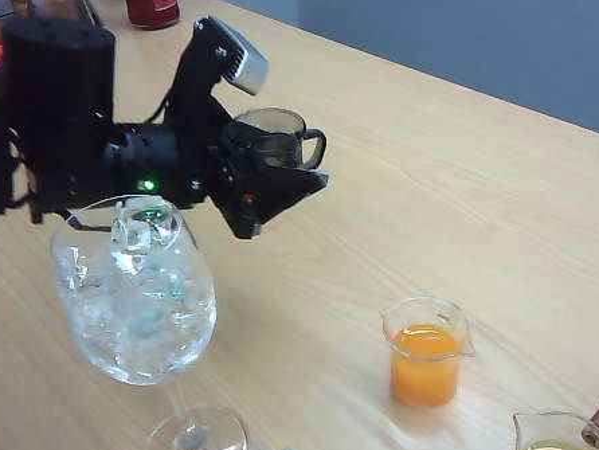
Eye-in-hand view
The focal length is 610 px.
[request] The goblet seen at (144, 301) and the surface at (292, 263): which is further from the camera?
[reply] surface at (292, 263)
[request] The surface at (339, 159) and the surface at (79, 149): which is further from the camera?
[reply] surface at (339, 159)
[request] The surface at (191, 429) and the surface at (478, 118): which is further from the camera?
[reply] surface at (478, 118)
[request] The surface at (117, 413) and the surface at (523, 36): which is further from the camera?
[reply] surface at (523, 36)
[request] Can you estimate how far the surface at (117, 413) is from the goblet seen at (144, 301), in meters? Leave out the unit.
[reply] 0.195
